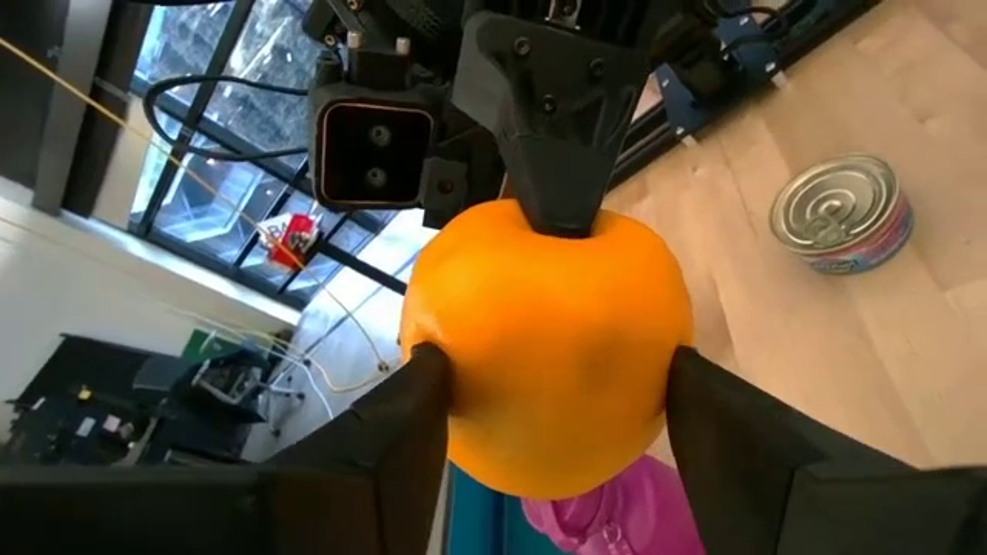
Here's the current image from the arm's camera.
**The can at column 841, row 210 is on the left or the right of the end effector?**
right

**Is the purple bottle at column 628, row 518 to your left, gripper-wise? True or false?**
false

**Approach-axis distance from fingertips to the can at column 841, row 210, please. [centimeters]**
~26.2cm

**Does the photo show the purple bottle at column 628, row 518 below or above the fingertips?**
below

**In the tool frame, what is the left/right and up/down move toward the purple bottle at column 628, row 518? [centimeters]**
5.8cm to the right; 15.0cm down

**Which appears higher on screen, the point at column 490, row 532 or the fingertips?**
the fingertips

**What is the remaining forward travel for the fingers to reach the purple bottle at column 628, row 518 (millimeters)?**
~107mm

